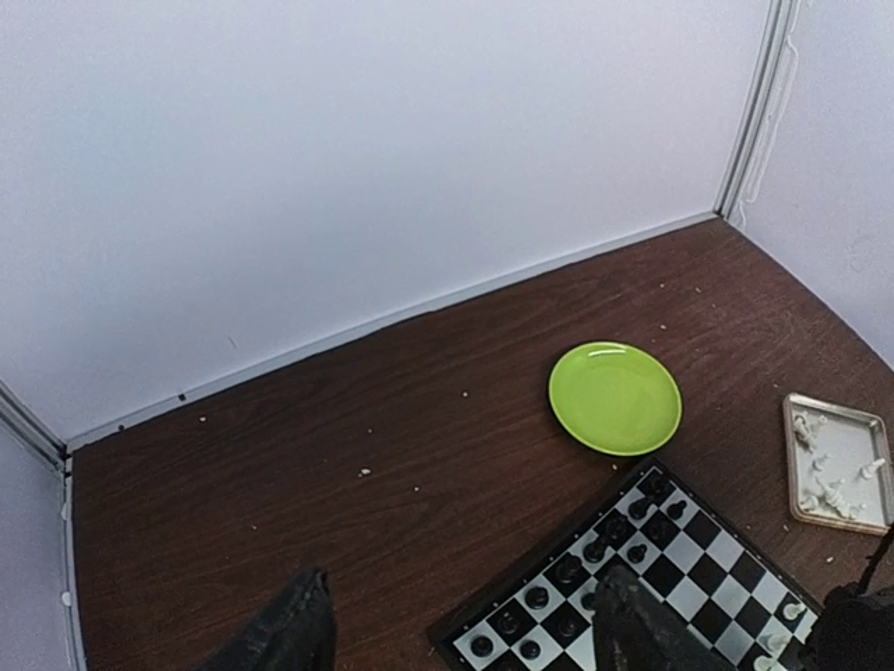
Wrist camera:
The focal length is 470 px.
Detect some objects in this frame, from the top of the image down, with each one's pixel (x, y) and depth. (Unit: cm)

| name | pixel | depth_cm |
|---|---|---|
| green plate | [616, 399] | 49.9 |
| silver metal tray | [844, 441] | 44.8 |
| black chess piece | [639, 509] | 39.1 |
| black chess piece | [615, 527] | 38.2 |
| black chess piece | [595, 551] | 37.2 |
| black chess piece | [636, 554] | 36.6 |
| black chess piece | [569, 568] | 36.4 |
| black chess piece | [537, 597] | 34.9 |
| black and white chessboard | [538, 617] | 34.2 |
| black chess piece | [506, 624] | 33.8 |
| black chess piece | [567, 626] | 33.2 |
| white chess piece | [775, 645] | 29.9 |
| black chess piece | [481, 646] | 32.7 |
| black chess piece | [528, 649] | 32.2 |

